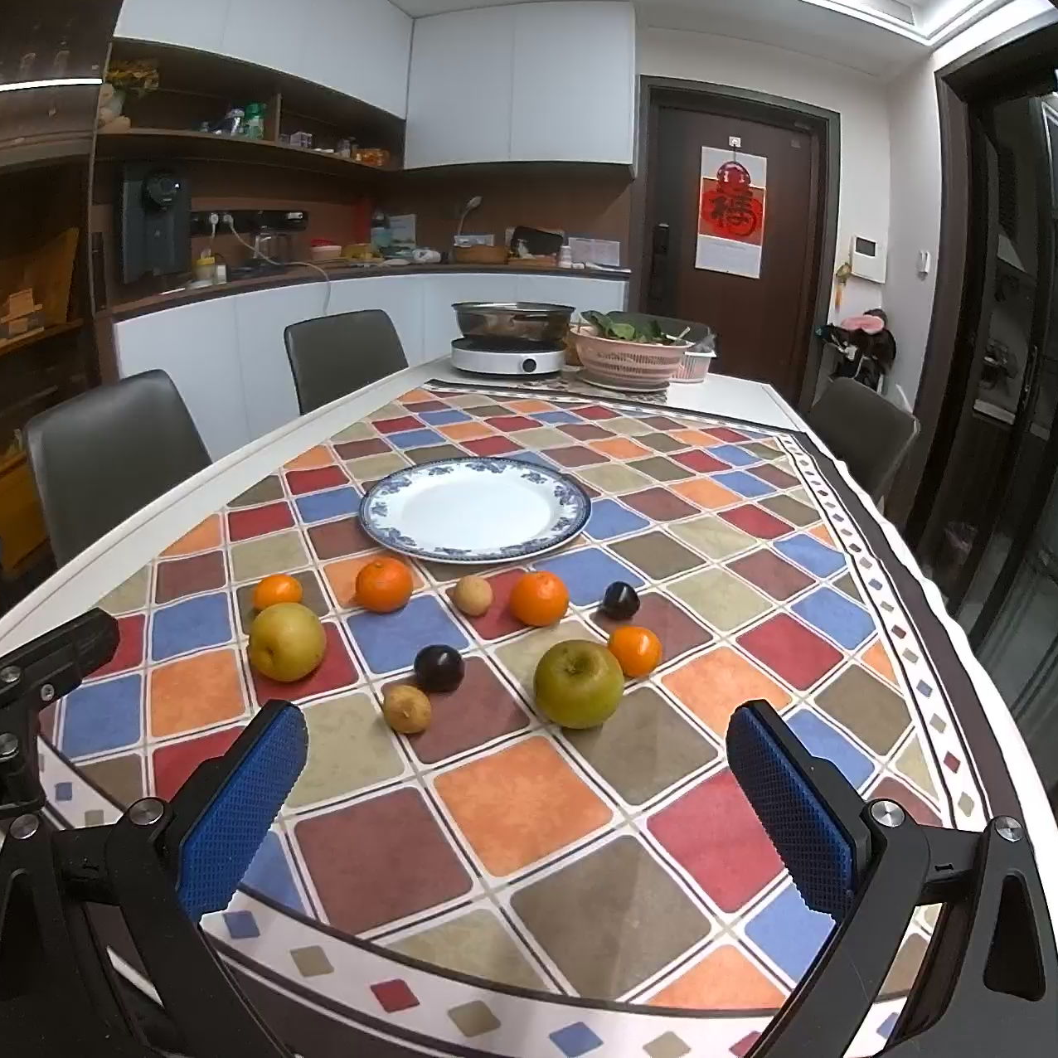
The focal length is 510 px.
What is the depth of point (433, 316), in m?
2.11
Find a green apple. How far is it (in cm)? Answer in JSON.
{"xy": [576, 681], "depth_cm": 25.2}
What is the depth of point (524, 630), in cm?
34.6
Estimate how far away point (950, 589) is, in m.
1.49
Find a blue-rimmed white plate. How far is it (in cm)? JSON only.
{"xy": [470, 509], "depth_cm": 49.1}
